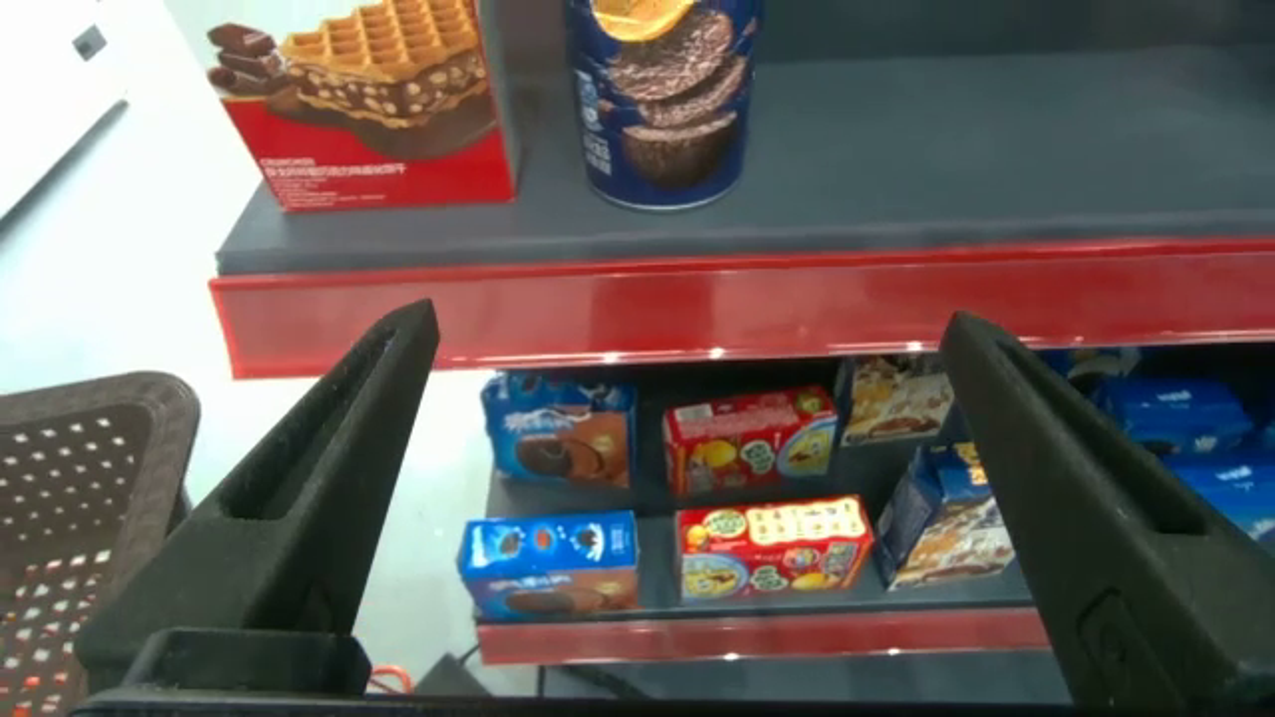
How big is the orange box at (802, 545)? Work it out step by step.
Actual size ~ 13.6 cm
Edges: (682, 555), (871, 540)
Apparent size = sqrt((871 - 682)**2 + (555 - 540)**2) = 190 px
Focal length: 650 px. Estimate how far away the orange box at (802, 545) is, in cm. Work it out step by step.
Depth = focal length * actual size / apparent size = 650 * 13.6 / 190 = 46.5 cm
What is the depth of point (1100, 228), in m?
0.229
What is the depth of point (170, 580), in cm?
7.1
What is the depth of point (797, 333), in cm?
23.7
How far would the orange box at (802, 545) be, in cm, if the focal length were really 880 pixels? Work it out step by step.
Depth = focal length * actual size / apparent size = 880 * 13.6 / 190 = 63.0 cm
